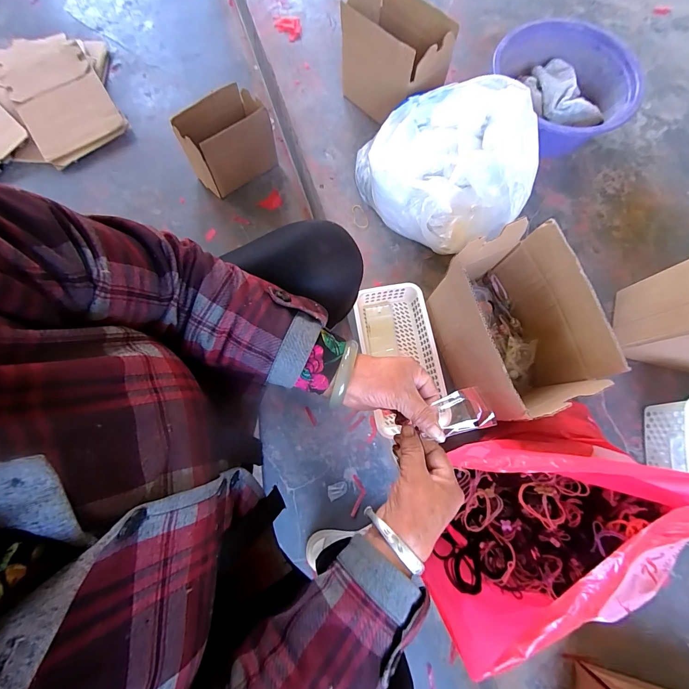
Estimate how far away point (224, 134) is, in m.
0.818
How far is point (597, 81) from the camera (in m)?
0.655
